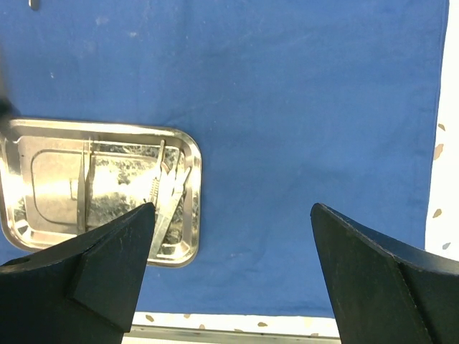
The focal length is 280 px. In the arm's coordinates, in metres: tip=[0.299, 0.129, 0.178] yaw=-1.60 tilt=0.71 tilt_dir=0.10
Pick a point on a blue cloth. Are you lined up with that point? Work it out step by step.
Blue cloth: pixel (305, 99)
Spot straight below the gripper: (250, 167)
Error right in the picture ~ 0.055 m
Error up in the picture ~ 0.071 m
Picture right, in the arm's axes = (cos(yaw), sin(yaw)) = (cos(-1.60), sin(-1.60)) = (-0.029, -1.000)
Picture up, in the arm's axes = (-sin(yaw), cos(yaw)) = (1.000, -0.029)
Move = error right * picture right + error up * picture up = 0.055 * (-0.029, -1.000) + 0.071 * (1.000, -0.029) = (0.069, -0.057) m
New position = tip + move = (0.299, 0.129) + (0.069, -0.057) = (0.368, 0.072) m
Length of the move = sqrt(0.069**2 + (-0.057)**2) = 0.089 m
Lined up (within 0.02 m)? 0.089 >= 0.02, so no
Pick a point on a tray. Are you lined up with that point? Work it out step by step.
Tray: pixel (72, 175)
Spot straight below the gripper: (250, 167)
Error right in the picture ~ -0.209 m
Error up in the picture ~ -0.013 m
Picture right, in the arm's axes = (cos(yaw), sin(yaw)) = (cos(-1.60), sin(-1.60)) = (-0.029, -1.000)
Picture up, in the arm's axes = (-sin(yaw), cos(yaw)) = (1.000, -0.029)
Move = error right * picture right + error up * picture up = -0.209 * (-0.029, -1.000) + (-0.013) * (1.000, -0.029) = (-0.007, 0.209) m
New position = tip + move = (0.299, 0.129) + (-0.007, 0.209) = (0.292, 0.338) m
Length of the move = sqrt((-0.007)**2 + 0.209**2) = 0.209 m
Lined up (within 0.02 m)? 0.209 >= 0.02, so no
